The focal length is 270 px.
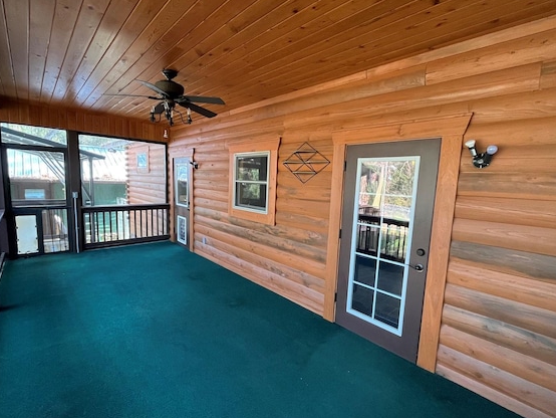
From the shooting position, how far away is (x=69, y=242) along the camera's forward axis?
5368mm

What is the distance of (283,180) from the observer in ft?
12.1

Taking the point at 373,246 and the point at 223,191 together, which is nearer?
the point at 373,246

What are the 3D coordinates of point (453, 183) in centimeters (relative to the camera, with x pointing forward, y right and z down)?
(217, 138, -20)

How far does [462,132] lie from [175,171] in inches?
225

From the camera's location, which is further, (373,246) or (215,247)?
(215,247)

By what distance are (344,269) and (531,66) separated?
7.23ft

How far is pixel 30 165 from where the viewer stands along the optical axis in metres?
5.00

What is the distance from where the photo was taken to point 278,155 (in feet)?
12.3

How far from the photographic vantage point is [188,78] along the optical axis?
310cm

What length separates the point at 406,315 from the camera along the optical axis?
2502mm

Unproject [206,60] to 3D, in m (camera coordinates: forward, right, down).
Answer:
(2.61, -0.68, -1.40)

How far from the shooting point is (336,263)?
10.1 ft

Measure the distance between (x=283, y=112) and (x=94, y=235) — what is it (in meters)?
4.80

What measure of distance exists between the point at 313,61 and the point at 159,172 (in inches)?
220

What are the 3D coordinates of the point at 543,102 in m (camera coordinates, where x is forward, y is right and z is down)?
(1.81, 1.73, -0.69)

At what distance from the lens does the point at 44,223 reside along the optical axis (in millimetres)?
5158

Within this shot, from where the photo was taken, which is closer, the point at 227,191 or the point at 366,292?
the point at 366,292

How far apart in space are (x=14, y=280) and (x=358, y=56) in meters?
5.28

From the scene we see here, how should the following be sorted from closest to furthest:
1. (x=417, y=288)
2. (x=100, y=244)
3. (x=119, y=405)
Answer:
(x=119, y=405) → (x=417, y=288) → (x=100, y=244)

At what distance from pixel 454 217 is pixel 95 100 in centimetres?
512

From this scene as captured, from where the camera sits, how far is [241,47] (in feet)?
7.69

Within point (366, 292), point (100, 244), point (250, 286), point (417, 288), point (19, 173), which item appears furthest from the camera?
point (100, 244)
